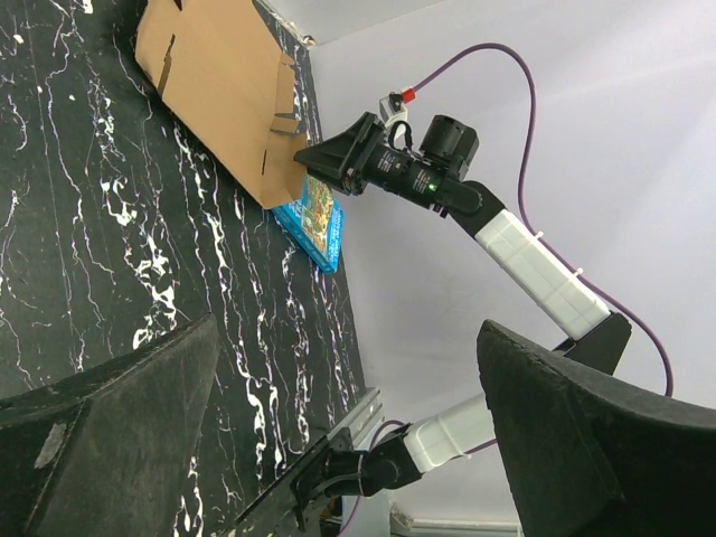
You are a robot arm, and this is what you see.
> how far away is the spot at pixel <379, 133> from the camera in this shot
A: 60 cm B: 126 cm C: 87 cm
A
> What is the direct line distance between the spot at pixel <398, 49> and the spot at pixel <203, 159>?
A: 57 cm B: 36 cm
A
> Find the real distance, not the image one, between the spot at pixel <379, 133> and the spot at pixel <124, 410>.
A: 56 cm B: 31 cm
A
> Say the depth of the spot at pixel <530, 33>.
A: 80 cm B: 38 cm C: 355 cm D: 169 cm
A
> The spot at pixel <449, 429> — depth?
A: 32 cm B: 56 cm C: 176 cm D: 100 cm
B
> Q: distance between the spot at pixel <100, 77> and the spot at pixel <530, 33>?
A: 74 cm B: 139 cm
A
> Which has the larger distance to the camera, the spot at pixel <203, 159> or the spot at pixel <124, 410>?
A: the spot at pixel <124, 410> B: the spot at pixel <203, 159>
B
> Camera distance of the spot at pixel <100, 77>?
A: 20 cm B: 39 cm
B
